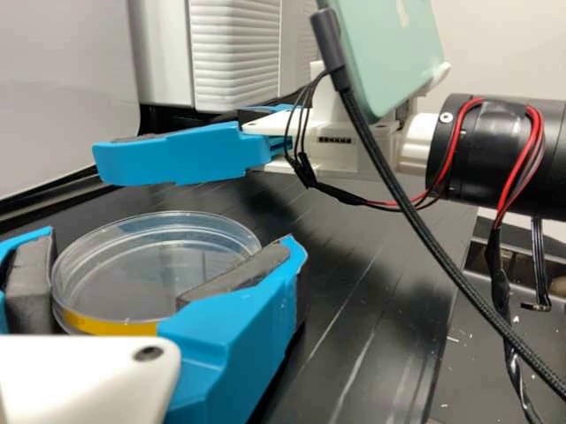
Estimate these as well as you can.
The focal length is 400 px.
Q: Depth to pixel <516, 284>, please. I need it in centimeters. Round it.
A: 47
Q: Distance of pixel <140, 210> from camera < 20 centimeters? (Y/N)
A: N
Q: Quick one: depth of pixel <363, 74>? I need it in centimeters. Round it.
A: 13
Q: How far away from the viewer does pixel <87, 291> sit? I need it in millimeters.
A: 153
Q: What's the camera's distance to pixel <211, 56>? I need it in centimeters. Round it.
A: 34
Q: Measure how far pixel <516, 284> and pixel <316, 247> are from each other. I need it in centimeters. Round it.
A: 36
